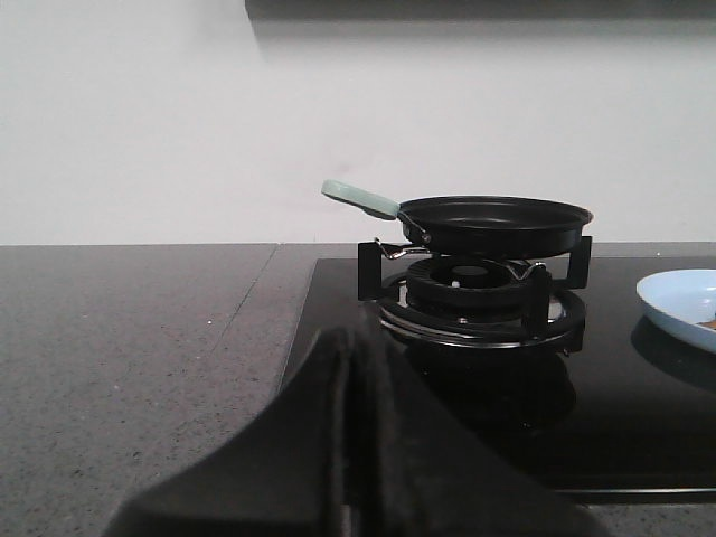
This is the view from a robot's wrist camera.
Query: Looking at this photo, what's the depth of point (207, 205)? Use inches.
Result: 29
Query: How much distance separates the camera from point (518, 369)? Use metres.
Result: 0.38
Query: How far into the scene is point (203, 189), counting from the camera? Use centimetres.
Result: 74
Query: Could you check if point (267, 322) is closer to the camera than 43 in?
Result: yes
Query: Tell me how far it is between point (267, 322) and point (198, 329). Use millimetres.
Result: 57
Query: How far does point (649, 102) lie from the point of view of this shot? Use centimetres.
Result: 71
